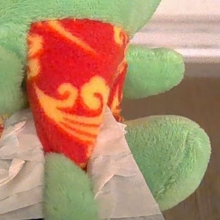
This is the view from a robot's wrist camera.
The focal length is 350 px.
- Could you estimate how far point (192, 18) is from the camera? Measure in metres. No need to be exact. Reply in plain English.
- The range from the camera to point (192, 18) is 0.80 m.
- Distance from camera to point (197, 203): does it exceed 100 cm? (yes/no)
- no
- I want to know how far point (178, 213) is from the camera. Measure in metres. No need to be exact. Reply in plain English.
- The z-distance from the camera to point (178, 213) is 0.69 m.
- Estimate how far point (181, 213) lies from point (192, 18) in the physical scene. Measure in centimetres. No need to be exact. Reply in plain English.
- The distance of point (192, 18) from point (181, 213) is about 40 cm.
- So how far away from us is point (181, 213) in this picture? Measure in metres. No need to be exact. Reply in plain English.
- The z-distance from the camera to point (181, 213) is 0.69 m.
